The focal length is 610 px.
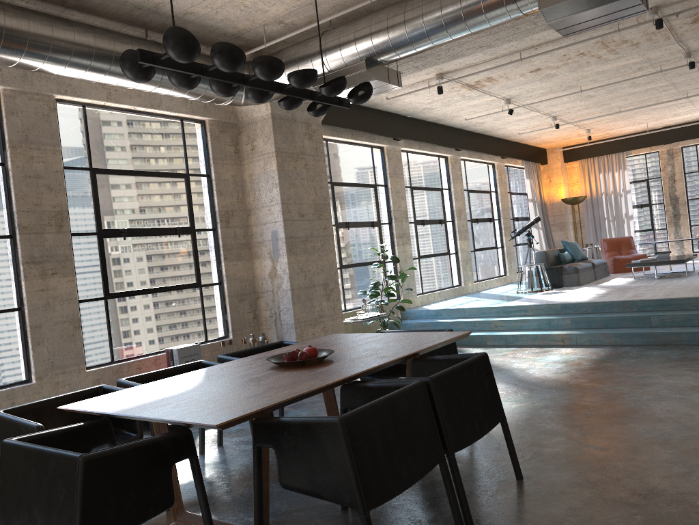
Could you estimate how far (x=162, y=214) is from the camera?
6.45 m

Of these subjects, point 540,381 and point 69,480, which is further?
point 540,381

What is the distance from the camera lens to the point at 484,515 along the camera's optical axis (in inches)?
121

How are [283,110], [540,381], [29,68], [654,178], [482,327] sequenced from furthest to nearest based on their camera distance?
[654,178] → [482,327] → [283,110] → [540,381] → [29,68]

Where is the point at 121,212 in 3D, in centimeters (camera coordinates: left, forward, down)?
(228, 607, -50)

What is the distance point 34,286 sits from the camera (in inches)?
207

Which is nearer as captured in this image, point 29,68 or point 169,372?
point 169,372

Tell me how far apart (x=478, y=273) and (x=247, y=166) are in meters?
6.64

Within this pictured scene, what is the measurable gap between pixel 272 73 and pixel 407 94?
5190 mm

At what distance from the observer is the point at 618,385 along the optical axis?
211 inches

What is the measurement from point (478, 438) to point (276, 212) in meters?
4.37

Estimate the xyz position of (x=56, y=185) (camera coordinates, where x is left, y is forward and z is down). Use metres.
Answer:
(2.65, 5.48, -0.70)

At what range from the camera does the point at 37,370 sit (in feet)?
17.1

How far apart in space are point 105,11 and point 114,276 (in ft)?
7.99

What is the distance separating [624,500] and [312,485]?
1.65 metres

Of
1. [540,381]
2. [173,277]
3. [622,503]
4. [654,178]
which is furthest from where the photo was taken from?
[654,178]

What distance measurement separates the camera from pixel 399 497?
3.43 meters

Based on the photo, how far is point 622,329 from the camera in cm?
743

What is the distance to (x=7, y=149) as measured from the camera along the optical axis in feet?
17.0

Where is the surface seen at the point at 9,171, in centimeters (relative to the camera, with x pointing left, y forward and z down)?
(291, 520, -78)

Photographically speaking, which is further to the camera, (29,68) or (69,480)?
(29,68)

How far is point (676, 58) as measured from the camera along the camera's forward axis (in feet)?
27.8

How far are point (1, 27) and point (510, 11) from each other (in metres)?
3.90
